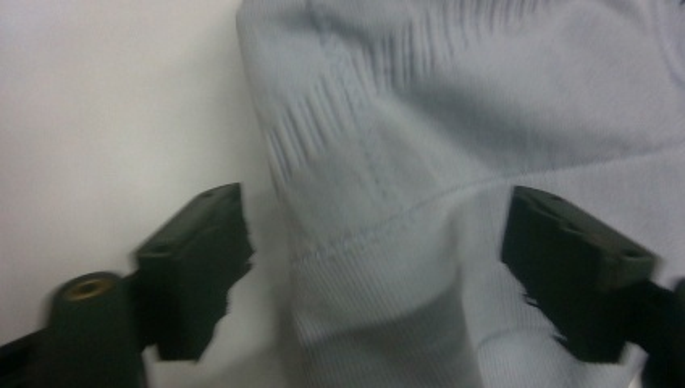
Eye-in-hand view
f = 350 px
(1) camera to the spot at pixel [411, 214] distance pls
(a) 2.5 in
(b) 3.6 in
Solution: b
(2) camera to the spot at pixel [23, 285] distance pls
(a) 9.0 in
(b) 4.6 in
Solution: b
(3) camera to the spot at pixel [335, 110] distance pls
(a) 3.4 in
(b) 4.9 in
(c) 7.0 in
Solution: a
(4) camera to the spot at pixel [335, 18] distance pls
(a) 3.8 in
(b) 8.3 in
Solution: a
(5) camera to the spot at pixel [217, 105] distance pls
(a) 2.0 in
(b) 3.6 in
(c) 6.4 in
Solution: c
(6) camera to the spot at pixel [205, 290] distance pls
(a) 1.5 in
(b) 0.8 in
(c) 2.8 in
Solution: c
